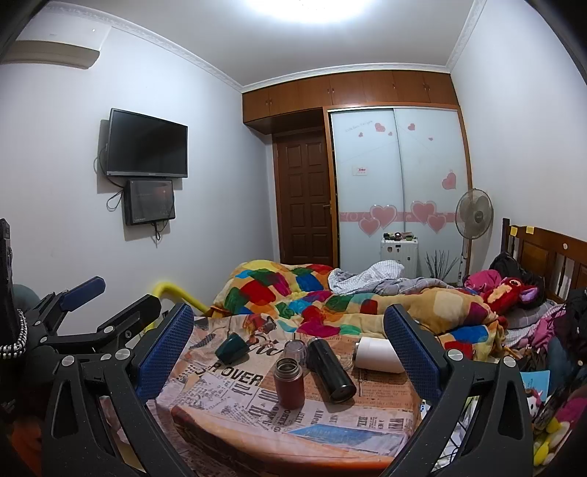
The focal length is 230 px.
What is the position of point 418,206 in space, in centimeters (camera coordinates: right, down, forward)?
(134.8, -37.3, 201.6)

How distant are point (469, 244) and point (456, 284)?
17.78 inches

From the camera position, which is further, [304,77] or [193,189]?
[304,77]

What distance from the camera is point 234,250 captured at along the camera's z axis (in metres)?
2.422

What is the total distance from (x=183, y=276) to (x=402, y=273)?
1.601 metres

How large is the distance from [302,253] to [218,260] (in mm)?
1429

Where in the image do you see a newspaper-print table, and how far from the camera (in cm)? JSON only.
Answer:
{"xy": [234, 399], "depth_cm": 43.7}

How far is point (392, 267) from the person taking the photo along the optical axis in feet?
4.020

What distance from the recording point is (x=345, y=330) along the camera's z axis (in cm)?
83.7

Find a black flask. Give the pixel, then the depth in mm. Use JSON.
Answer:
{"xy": [331, 370], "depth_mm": 445}

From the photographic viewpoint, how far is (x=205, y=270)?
6.428ft

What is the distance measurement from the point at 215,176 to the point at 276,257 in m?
1.671

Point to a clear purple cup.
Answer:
(295, 350)

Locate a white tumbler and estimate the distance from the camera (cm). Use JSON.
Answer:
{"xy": [378, 354], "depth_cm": 45.9}

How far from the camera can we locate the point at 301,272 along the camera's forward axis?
4.532ft

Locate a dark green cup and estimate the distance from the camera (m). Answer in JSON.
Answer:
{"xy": [232, 346], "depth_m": 0.575}

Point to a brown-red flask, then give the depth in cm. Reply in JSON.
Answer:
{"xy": [289, 383], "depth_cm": 37.8}

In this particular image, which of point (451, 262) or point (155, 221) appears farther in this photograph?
point (451, 262)

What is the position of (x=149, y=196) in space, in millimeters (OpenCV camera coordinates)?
(-906, -308, 1289)

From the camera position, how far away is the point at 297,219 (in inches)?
125.72

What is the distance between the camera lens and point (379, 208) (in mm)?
2189

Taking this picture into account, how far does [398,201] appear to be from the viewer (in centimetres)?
209.7

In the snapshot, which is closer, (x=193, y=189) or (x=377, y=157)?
(x=193, y=189)
